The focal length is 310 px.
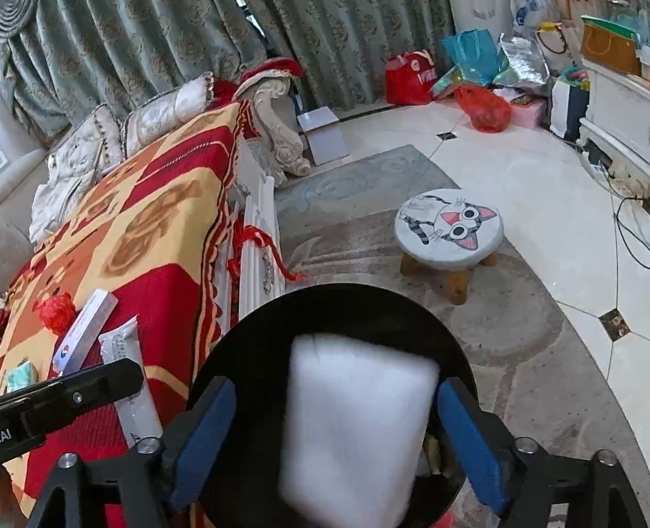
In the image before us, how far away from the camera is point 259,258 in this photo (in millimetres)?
663

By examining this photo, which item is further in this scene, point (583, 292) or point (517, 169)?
point (517, 169)

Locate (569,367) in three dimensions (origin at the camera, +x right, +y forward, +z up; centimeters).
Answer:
(55.2, 51.2, -21.4)

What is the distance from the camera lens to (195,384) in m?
0.21

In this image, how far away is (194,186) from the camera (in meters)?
0.45

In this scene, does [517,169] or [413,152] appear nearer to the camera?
[517,169]

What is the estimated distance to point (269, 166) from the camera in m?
1.25

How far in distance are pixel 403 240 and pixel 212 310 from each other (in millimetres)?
485

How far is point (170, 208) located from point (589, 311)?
93.8 centimetres

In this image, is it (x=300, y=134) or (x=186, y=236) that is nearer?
(x=186, y=236)

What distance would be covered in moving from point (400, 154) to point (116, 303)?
126.5 centimetres

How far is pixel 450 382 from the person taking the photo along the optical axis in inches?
3.95

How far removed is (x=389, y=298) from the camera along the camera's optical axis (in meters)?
0.21

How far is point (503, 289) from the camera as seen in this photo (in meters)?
0.71

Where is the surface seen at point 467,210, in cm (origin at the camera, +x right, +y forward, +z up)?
(34.2, 69.1, 13.7)

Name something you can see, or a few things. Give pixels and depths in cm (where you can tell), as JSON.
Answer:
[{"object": "bin", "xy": [249, 346], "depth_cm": 24.3}, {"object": "white block", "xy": [354, 442]}]

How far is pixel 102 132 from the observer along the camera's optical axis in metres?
1.48

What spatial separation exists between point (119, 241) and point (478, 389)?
73.9 cm
